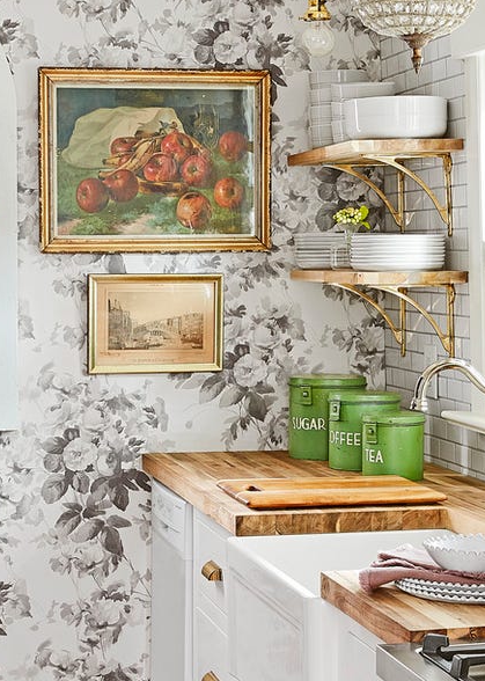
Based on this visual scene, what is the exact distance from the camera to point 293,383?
4.34 meters

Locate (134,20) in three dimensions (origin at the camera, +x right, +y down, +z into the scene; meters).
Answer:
(-0.31, -0.92, 4.48)

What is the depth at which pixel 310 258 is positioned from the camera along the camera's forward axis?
438 centimetres

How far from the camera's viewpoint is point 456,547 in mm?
2581

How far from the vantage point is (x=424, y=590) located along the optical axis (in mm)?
2453

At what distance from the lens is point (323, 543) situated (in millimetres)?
3378

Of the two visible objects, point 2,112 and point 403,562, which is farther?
point 2,112

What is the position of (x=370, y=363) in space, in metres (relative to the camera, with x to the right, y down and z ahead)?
(0.39, 0.07, 4.66)

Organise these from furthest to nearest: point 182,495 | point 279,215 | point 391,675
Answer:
1. point 279,215
2. point 182,495
3. point 391,675

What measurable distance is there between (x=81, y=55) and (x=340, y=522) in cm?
176

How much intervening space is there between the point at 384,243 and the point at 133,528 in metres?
1.18

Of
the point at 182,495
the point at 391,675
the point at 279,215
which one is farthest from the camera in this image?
the point at 279,215

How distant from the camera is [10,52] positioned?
14.5ft

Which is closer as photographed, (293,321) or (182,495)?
(182,495)

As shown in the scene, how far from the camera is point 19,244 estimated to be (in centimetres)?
442

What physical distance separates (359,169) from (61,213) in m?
0.89

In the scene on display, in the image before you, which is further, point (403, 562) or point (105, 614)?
point (105, 614)

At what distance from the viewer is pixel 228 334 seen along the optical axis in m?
4.57

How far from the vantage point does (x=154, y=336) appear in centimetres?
450

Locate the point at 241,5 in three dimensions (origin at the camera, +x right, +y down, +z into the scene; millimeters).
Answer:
(-2, -982, 4541)

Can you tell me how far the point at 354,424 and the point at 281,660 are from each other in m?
1.23

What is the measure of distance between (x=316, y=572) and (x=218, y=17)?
1922mm

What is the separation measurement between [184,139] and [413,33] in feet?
5.17
